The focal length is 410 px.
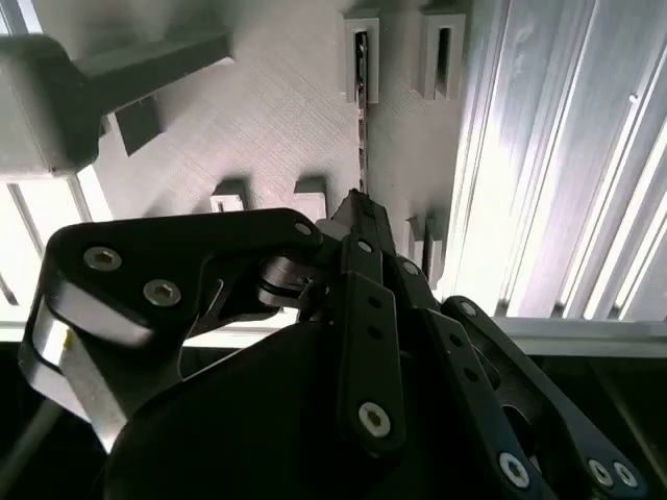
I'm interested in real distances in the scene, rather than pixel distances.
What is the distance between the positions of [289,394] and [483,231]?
213 mm

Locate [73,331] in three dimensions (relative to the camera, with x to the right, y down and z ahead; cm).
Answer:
(-4.6, 1.5, 7.3)

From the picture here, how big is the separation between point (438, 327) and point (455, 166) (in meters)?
0.153

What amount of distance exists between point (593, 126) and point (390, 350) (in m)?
0.206

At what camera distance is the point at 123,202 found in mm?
248

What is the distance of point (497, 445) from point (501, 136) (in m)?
0.191

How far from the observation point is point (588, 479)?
7.8 cm

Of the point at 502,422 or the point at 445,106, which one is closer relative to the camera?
the point at 502,422

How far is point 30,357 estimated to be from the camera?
0.084 m

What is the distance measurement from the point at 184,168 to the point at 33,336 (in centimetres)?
16.7

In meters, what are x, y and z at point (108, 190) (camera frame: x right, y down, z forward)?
(-0.133, -0.034, 0.244)

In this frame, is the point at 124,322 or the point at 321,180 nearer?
the point at 124,322

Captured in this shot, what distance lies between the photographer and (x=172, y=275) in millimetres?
81

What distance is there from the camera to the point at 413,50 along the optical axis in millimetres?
199

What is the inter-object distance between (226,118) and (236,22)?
0.046 metres

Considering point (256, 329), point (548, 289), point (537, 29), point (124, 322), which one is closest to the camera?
point (124, 322)

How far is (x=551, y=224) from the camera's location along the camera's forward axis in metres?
0.252

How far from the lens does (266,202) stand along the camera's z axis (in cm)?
24.5

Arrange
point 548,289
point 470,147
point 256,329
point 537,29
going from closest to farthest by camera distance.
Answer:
point 537,29 < point 470,147 < point 548,289 < point 256,329

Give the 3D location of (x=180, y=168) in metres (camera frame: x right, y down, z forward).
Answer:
(-0.086, -0.045, 0.234)

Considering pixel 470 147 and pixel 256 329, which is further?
pixel 256 329

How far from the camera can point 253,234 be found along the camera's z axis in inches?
4.09

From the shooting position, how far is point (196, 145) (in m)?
0.227
